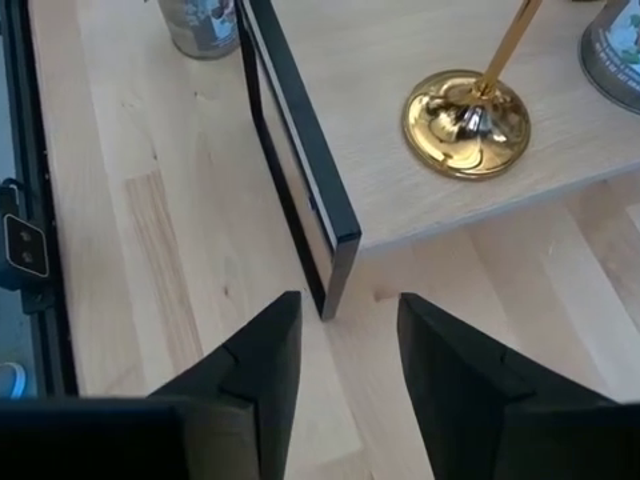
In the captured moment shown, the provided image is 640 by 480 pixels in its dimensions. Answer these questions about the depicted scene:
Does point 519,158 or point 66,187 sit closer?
point 519,158

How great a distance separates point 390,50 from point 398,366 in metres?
0.220

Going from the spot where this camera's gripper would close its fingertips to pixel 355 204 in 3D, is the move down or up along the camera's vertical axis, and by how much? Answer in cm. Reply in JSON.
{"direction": "up", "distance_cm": 3.6}

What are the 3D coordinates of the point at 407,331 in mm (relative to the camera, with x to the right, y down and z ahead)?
(20, 21, 99)

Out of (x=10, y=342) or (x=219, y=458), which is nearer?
(x=219, y=458)

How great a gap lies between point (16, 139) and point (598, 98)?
46.4 centimetres

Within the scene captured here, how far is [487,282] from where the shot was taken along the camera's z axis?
35.2cm

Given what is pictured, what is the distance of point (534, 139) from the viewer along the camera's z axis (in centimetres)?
22.7

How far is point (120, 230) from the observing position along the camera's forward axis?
0.367 meters

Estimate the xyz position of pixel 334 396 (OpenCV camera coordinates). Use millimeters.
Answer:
(10, 115, 320)

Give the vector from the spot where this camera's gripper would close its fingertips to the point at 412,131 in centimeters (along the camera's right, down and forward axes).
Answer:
(3.8, -7.4, 11.5)

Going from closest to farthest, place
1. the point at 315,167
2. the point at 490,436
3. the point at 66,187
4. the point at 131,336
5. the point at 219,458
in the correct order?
the point at 219,458 < the point at 490,436 < the point at 315,167 < the point at 131,336 < the point at 66,187

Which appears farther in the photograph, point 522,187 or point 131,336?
point 131,336

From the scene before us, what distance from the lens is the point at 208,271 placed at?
0.354 metres

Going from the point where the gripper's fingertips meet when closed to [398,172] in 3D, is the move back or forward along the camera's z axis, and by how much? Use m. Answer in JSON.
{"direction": "forward", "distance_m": 0.112}

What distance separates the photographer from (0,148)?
4.327 ft

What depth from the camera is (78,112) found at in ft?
1.347

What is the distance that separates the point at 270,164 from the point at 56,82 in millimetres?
237

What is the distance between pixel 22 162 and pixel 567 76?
1.422 feet

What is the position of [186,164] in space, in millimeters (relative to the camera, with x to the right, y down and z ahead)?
(-121, -68, 390)

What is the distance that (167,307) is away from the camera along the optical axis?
34.3 centimetres

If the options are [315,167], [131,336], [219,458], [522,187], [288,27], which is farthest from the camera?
[131,336]

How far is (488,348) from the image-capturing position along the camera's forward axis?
7.5 centimetres

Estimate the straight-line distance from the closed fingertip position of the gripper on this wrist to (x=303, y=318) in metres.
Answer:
0.236

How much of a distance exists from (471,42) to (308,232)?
185 mm

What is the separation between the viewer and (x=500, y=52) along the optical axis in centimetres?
19.7

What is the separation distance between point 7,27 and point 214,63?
0.750ft
